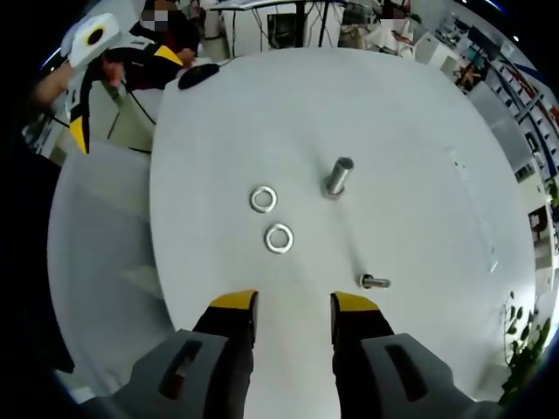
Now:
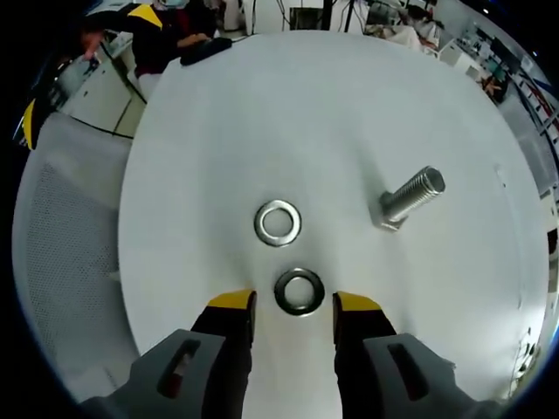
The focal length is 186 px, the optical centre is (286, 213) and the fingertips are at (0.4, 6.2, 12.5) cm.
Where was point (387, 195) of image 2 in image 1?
[328, 176]
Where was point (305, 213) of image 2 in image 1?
[278, 192]
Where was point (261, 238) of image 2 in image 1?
[254, 208]
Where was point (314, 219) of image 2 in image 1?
[284, 195]
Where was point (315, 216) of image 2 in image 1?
[285, 193]
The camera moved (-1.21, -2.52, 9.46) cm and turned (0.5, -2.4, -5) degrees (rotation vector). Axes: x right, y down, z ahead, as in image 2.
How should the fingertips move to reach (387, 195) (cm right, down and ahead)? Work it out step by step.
In image 1: (328, 176)
Lens distortion: too large to triangulate
Depth by eye ≈ 13.2 cm
Right of the camera ≈ 8.0 cm
Down from the camera ≈ -1.4 cm
Offset = (right, down, depth) − fingertips = (8.0, -1.4, 13.2) − (0.4, 6.2, 12.5) = (7.6, -7.6, 0.7) cm
Between the fingers? no
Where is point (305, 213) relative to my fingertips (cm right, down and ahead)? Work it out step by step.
In image 1: (278, 192)
Lens distortion: small
Corrected for the turn = (278, 192) rotated by (-0.5, 2.4, 5) degrees = (288, 193)
Shift in y = 193 − 213 = -20 px
Pixels from centre = 193 − 213 = -20 px
Depth = (focal length × move down − pixels from centre × move ahead) / shift = (186 × (-2.52) − (-20) × 9.46) / (-20) = (-468.72 − (-189.2)) / (-20) = -279.52 / (-20) = 14.0 cm
Right of the camera = (x − centre x) × depth / focal length = (305 − 286) × 14.0 / 186 = 1.4 cm
Down from the camera = (y − centre y) × depth / focal length = (213 − 213) × 14.0 / 186 = 0.0 cm
Offset = (right, down, depth) − fingertips = (1.4, 0.0, 14.0) − (0.4, 6.2, 12.5) = (1.0, -6.2, 1.5) cm
Between the fingers? no
